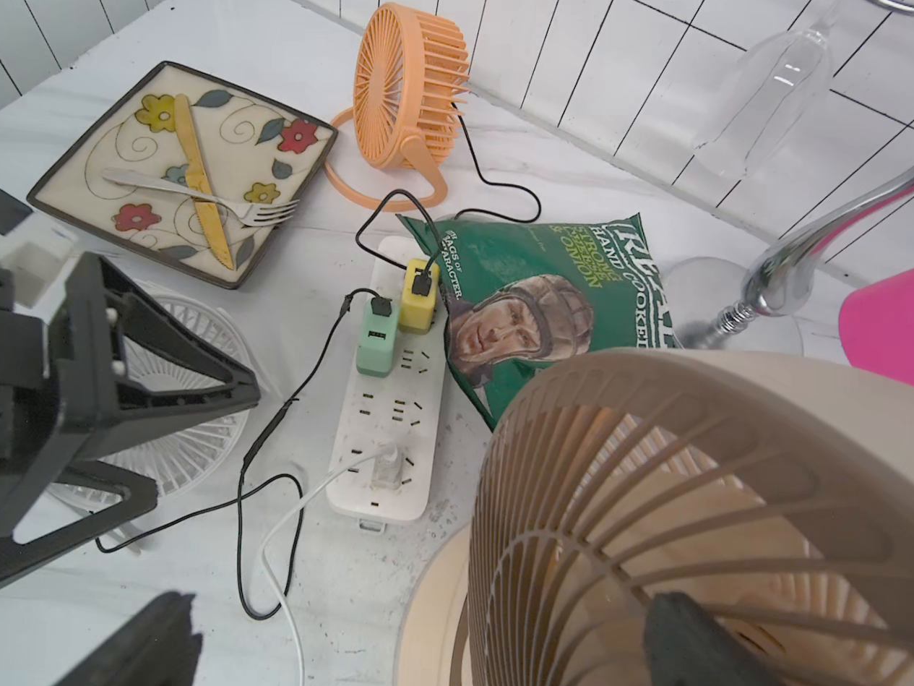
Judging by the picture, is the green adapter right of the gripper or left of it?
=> left
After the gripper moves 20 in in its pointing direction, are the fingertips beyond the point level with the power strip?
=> yep
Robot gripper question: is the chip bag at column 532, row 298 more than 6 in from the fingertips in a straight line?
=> yep
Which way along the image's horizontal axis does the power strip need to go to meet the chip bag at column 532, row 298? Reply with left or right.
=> right
